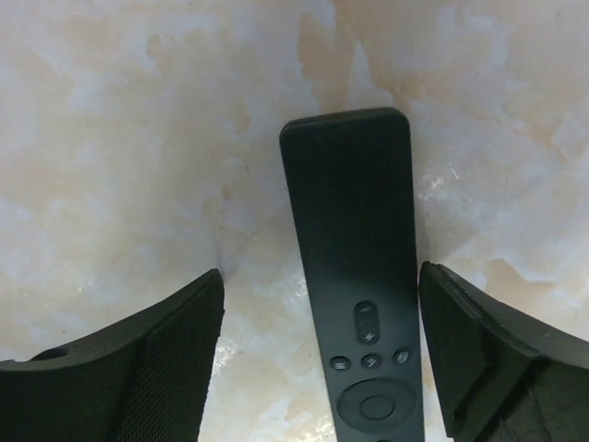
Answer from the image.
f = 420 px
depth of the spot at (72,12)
11.9cm.

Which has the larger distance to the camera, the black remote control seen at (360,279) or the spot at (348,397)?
The spot at (348,397).

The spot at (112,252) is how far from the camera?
15.2cm.

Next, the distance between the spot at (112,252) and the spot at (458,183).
12.3cm.

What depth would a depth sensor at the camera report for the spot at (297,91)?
12.6cm.

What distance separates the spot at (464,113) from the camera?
12.7cm.

